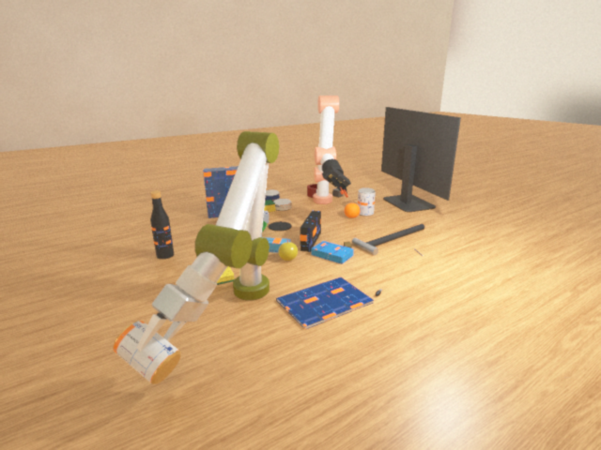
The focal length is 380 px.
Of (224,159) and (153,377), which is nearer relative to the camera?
(153,377)

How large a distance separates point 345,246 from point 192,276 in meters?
0.715

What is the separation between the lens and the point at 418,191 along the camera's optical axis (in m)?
2.010

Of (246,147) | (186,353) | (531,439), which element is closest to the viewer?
(531,439)

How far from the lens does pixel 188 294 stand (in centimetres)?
73.4

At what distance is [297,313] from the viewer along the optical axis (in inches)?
38.92

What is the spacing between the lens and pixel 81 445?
0.652 metres

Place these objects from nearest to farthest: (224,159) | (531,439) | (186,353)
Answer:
1. (531,439)
2. (186,353)
3. (224,159)

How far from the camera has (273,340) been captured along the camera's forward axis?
0.903m

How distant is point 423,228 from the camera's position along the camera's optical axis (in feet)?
4.946

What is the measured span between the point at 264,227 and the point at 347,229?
337 mm

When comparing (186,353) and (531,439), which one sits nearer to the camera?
(531,439)

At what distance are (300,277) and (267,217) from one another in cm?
48.2

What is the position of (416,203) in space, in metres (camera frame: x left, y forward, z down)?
(-0.547, 1.795, -0.100)

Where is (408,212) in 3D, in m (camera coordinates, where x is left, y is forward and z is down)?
(-0.490, 1.718, -0.057)

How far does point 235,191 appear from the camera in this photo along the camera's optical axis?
855mm

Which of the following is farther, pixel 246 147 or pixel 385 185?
pixel 385 185

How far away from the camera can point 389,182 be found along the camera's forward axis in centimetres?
218.6

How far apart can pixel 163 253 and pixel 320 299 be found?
587mm

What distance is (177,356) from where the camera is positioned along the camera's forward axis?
0.744 m

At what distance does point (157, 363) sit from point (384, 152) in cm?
157.9

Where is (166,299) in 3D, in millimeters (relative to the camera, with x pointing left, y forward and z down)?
(249, 708, 139)

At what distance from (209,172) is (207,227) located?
0.874m
